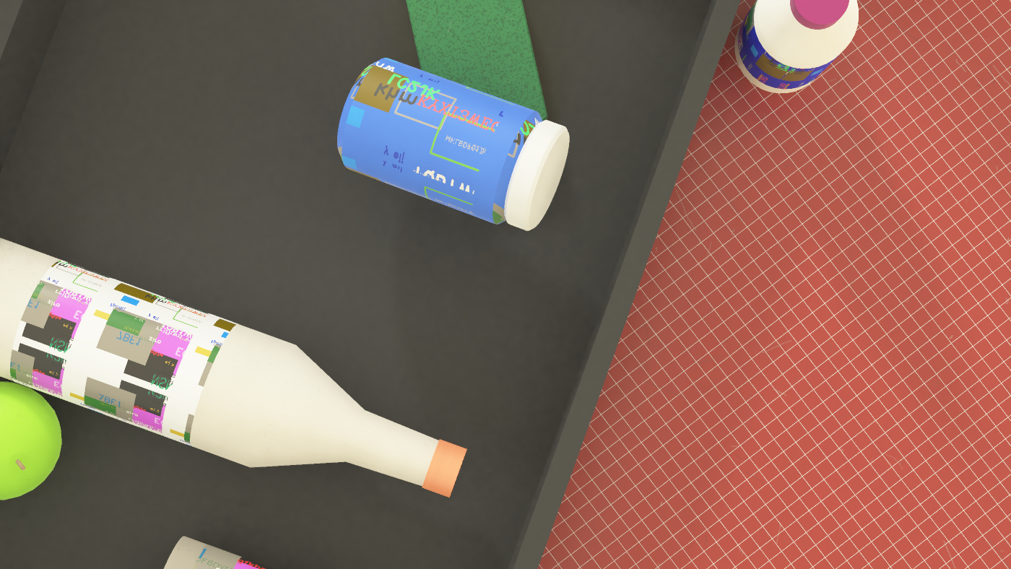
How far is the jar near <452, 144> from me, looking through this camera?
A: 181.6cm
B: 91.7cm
B

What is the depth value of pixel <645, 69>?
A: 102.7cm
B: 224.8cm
A

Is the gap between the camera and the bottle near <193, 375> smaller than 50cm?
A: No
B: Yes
A

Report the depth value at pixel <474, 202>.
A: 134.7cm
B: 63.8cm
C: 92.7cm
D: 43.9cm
C

